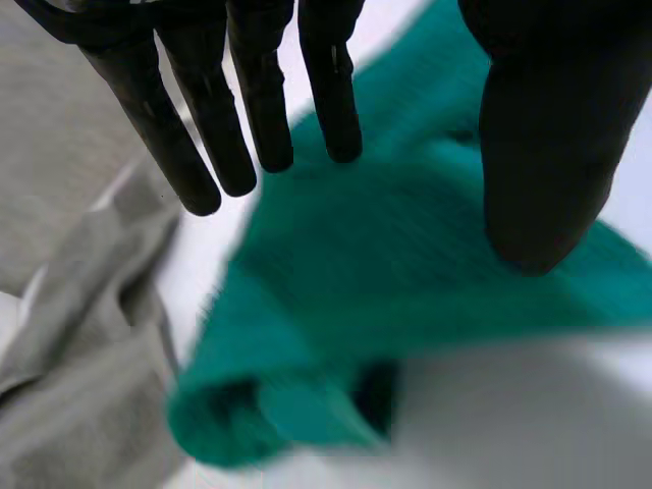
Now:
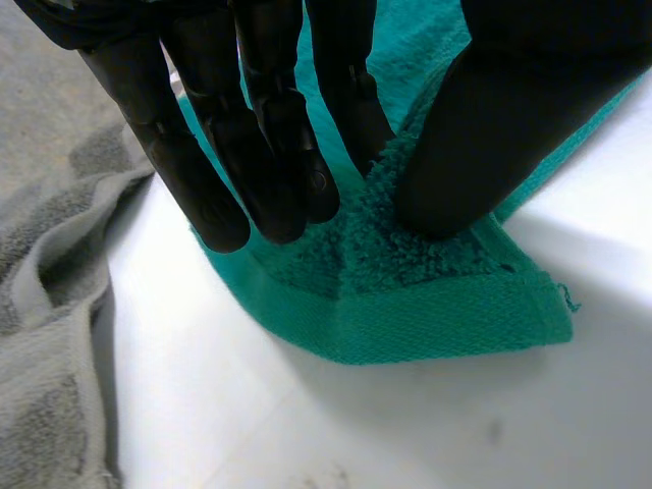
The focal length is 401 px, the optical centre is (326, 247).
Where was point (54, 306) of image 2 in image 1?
[129, 325]
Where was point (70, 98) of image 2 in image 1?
[93, 136]
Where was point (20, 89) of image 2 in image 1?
[52, 134]
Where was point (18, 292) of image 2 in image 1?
[103, 314]
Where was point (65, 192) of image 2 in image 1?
[121, 237]
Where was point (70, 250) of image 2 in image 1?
[130, 280]
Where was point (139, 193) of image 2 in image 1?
[171, 229]
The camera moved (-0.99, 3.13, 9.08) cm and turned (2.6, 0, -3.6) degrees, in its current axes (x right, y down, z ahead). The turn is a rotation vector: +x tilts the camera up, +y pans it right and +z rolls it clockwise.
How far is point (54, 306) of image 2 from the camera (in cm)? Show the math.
Match in image 1: (129, 325)
Lens distortion: small
Corrected for the turn = (129, 325) rotated by (-2.6, 0, 3.6) degrees = (122, 331)
Shift in x = 122 − 54 = 68 px
Pixels from centre = 122 − 326 = -204 px
Depth = (focal length × move right − pixels from centre × move ahead) ÷ shift = (401 × (-0.99) − (-204) × 9.08) ÷ 68 = (-396.99 − (-1852.32)) ÷ 68 = 1455.33 ÷ 68 = 21.4 cm
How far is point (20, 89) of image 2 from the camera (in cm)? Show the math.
Match in image 1: (52, 134)
Lens distortion: small
Corrected for the turn = (52, 134) rotated by (-2.6, 0, 3.6) degrees = (62, 137)
Shift in y = 137 − 89 = 48 px
Pixels from centre = 137 − 247 = -110 px
Depth = (focal length × move down − pixels from centre × move ahead) ÷ shift = (401 × 3.13 − (-110) × 9.08) ÷ 48 = (1255.13 − (-998.8)) ÷ 48 = 2253.93 ÷ 48 = 47.0 cm
